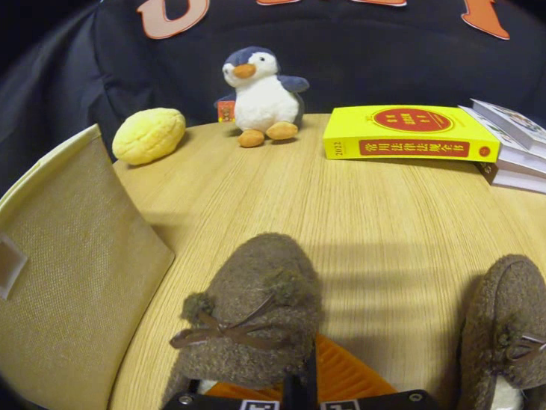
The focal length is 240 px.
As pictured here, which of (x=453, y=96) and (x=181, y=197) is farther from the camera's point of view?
(x=453, y=96)

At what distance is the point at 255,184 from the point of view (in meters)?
0.350

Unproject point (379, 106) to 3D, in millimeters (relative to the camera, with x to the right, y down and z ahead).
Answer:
(206, -238, 430)

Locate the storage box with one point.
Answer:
(63,286)

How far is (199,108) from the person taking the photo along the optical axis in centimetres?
77.8

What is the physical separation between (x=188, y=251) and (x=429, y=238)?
26.3cm

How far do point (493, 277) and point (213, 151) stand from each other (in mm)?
489

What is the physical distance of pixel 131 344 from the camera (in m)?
0.172

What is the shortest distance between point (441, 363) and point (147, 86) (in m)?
1.134

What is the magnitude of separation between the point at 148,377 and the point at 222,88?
807mm

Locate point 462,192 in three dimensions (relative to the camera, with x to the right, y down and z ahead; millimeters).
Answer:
(252, -30, 259)

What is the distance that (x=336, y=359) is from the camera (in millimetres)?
97

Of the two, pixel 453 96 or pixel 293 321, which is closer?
pixel 293 321

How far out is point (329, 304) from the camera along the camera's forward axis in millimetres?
183

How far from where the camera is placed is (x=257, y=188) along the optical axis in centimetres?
34.0

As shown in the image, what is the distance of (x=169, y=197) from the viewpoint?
1.208ft

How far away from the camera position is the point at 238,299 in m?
0.126

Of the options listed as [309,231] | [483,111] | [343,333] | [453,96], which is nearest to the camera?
[343,333]
